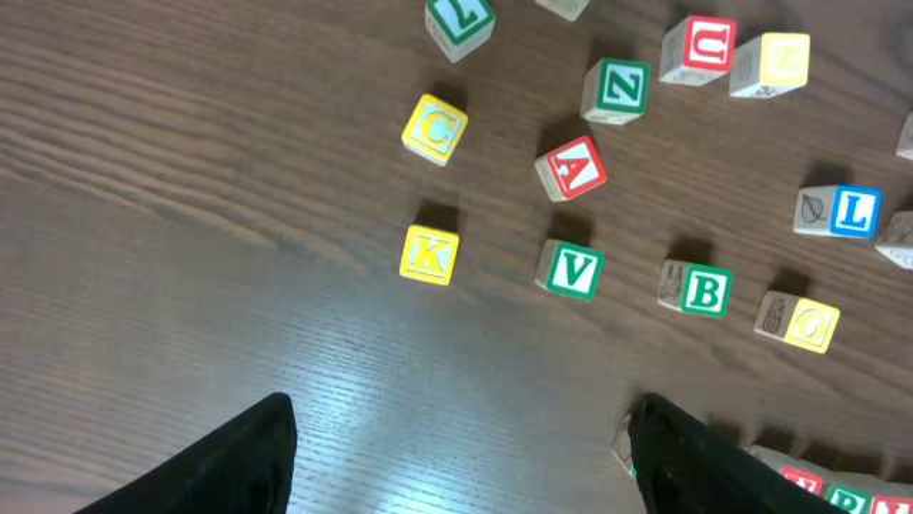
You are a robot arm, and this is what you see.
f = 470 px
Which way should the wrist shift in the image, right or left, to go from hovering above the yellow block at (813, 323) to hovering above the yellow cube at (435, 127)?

Left

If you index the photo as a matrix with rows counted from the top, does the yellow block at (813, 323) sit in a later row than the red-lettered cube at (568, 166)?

Yes

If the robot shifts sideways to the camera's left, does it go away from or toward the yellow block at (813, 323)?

Away from

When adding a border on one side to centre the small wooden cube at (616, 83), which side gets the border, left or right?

Right

